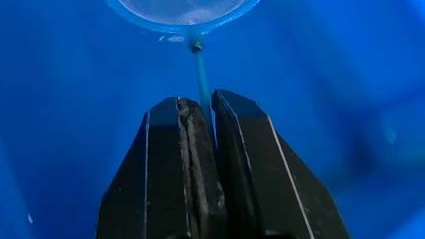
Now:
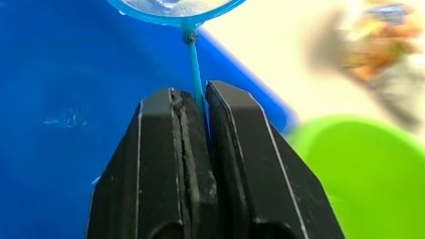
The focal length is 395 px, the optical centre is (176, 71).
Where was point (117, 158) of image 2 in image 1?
on the gripper
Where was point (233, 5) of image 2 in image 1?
moved
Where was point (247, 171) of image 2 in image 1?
on the gripper
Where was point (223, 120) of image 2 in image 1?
on the gripper
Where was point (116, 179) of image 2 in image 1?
on the gripper
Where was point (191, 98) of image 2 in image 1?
on the gripper
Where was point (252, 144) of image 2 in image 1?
on the gripper
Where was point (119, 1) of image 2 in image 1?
moved
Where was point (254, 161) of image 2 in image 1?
on the gripper
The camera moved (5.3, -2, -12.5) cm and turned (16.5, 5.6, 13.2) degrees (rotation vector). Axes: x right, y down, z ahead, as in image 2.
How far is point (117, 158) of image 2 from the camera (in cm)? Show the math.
In image 1: it moves with the camera, so can't triangulate
Depth by eye ≈ 6.8 cm
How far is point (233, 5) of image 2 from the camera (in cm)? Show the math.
In image 1: it moved, so can't triangulate
Depth by eye ≈ 16.2 cm
